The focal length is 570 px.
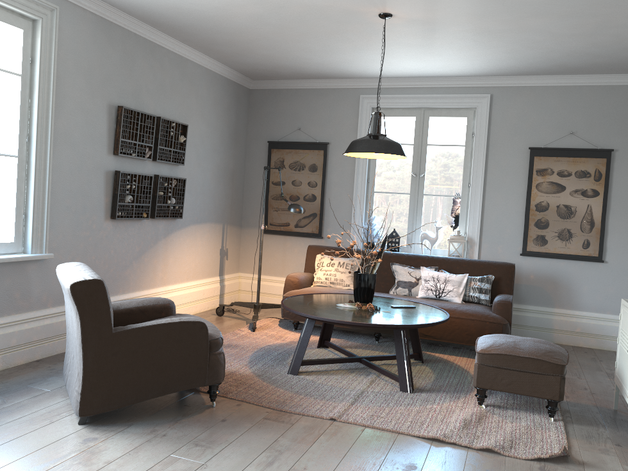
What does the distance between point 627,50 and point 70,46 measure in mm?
4540

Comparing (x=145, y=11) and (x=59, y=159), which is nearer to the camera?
(x=59, y=159)

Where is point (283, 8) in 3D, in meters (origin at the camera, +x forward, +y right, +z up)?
(4.32, -0.23, 1.73)

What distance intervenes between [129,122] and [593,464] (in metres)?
4.19

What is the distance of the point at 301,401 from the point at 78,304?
4.89ft

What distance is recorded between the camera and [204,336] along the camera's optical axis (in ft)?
10.8

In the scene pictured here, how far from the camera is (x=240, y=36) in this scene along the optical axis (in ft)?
16.8

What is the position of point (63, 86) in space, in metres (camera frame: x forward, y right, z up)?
(4.21, -1.87, 1.11)

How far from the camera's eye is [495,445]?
10.1ft

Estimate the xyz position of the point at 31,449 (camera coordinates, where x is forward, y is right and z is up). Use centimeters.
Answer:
(271, -135, -102)

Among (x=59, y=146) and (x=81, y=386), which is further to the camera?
(x=59, y=146)

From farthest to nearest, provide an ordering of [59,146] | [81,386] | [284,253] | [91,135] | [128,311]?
1. [284,253]
2. [91,135]
3. [59,146]
4. [128,311]
5. [81,386]

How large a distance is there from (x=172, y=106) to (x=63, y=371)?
274 cm

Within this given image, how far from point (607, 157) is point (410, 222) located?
208cm

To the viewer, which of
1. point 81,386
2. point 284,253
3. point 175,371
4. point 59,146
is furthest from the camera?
point 284,253

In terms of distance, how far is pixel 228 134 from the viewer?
662 centimetres

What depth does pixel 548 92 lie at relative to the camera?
589cm

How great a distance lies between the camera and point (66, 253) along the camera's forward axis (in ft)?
14.4

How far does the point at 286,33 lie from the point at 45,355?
3263 mm

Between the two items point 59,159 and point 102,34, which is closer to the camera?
point 59,159

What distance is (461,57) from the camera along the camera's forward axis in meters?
5.37

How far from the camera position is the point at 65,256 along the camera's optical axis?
14.3ft

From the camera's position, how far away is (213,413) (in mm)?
3328
